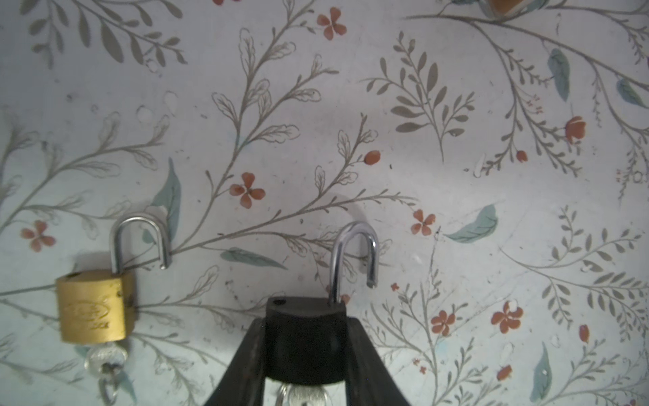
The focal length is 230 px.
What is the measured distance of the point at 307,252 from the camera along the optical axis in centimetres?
10.5

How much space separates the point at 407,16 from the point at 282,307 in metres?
0.127

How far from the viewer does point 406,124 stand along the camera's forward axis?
104 mm

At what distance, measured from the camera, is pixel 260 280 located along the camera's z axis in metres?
0.104

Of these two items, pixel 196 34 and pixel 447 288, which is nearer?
pixel 196 34

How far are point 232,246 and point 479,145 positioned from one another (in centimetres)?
12.4

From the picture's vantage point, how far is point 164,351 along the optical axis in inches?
4.06

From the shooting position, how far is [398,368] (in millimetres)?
115

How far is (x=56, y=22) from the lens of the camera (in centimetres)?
8.8

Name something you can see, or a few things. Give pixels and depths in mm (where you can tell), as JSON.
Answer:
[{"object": "key", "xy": [305, 395]}, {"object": "brass padlock", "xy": [92, 309], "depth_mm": 89}, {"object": "black padlock", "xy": [304, 337], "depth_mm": 81}]

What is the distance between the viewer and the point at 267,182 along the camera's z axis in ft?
0.330

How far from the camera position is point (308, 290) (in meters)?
0.107

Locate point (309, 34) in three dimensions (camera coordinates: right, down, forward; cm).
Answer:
(0.2, -6.7, 9.7)

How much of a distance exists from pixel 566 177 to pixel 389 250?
9.7 centimetres

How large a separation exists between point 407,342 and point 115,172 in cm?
15.3

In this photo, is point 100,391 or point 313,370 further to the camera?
point 100,391

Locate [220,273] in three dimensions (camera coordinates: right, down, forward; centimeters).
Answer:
(-3.8, 3.1, 10.2)
